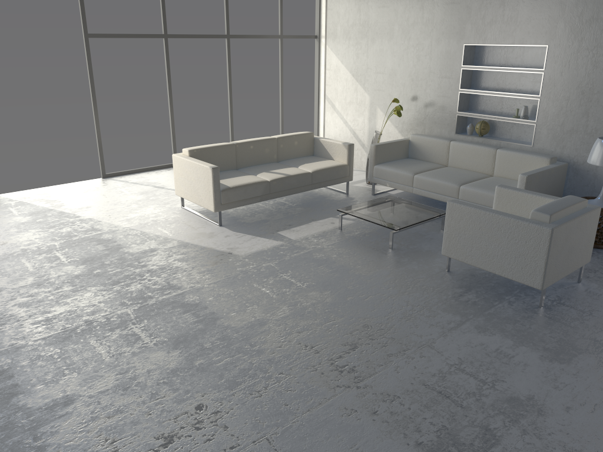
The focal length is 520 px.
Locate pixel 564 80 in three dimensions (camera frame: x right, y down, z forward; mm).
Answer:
(2507, -1390, 4980)

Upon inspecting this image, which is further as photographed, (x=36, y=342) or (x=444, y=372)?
(x=36, y=342)

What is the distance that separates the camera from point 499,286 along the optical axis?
387 cm

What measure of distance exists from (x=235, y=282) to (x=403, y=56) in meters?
3.87

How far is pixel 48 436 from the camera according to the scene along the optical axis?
94.5 inches

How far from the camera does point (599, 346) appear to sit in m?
3.12

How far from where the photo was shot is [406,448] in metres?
2.34

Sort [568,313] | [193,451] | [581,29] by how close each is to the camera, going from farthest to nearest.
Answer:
[581,29] → [568,313] → [193,451]

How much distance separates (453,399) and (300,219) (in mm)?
2890

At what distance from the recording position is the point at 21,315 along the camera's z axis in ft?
11.3

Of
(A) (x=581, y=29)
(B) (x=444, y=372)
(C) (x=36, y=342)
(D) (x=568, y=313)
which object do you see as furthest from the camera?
(A) (x=581, y=29)

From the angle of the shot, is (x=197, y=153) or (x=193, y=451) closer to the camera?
(x=193, y=451)

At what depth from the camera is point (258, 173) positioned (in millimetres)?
5539

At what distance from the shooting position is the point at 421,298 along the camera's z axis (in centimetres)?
369

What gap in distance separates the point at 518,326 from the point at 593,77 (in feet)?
9.13

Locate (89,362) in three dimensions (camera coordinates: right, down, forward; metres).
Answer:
(-1.20, 0.77, 2.95)

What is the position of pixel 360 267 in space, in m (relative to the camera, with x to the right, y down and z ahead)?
(0.47, 0.33, 4.18)

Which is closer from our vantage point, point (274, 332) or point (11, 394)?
point (11, 394)

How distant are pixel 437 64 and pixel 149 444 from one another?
16.9 ft

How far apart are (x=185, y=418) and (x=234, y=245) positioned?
224cm

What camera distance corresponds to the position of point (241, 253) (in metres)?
4.43

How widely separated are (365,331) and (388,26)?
14.7ft

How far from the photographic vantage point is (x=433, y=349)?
3.09 m
